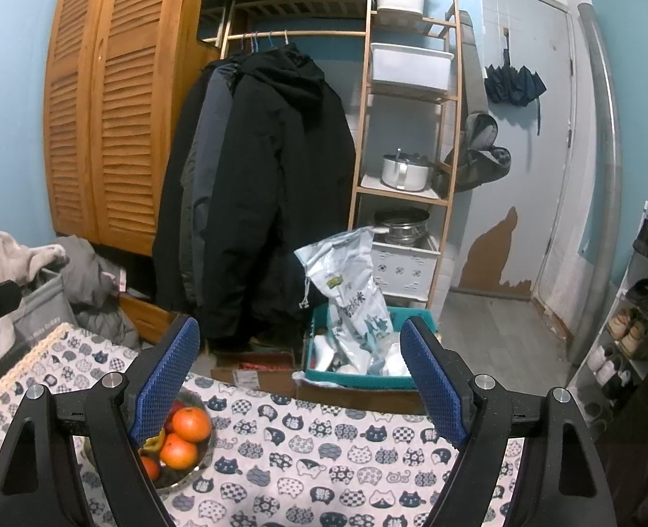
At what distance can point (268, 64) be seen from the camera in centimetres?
61.6

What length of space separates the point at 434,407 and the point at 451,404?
1.3 centimetres

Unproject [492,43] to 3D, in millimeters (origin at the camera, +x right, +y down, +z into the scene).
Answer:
(965, -1170, 1113)

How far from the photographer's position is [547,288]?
154.4 centimetres

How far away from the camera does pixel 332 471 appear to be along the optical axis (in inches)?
16.41

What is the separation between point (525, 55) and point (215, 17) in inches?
63.45

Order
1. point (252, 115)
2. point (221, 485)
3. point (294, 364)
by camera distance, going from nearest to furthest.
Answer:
1. point (221, 485)
2. point (252, 115)
3. point (294, 364)

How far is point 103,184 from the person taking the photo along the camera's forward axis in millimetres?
790

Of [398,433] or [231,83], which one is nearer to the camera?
[398,433]

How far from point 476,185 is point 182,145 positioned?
0.893 metres

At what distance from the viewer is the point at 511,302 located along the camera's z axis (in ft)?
5.517

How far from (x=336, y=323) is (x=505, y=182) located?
1.380 m

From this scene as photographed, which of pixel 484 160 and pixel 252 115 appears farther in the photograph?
pixel 484 160

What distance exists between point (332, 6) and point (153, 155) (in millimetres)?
782

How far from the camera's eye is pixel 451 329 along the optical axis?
1425 millimetres

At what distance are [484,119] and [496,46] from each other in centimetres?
93.2

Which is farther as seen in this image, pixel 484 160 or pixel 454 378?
pixel 484 160

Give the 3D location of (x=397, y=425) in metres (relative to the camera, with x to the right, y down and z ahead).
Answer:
(0.142, 0.303, 0.490)

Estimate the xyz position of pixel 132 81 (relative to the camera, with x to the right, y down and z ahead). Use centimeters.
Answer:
(-56.5, -53.6, 63.0)

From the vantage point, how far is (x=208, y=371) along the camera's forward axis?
1010 mm

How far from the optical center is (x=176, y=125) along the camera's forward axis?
690mm

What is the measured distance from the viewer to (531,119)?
1.255 m

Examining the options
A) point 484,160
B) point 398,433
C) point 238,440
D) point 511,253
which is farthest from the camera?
point 511,253
